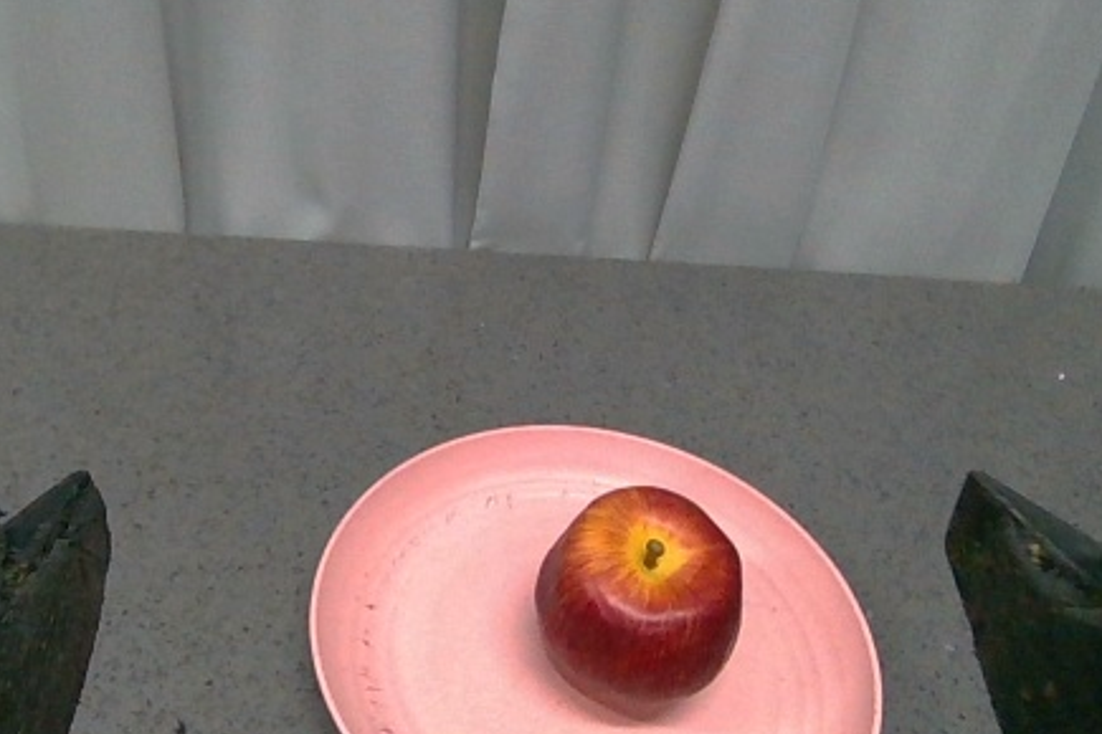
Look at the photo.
How broad is the apple?
Around 7.9 cm, I'd say.
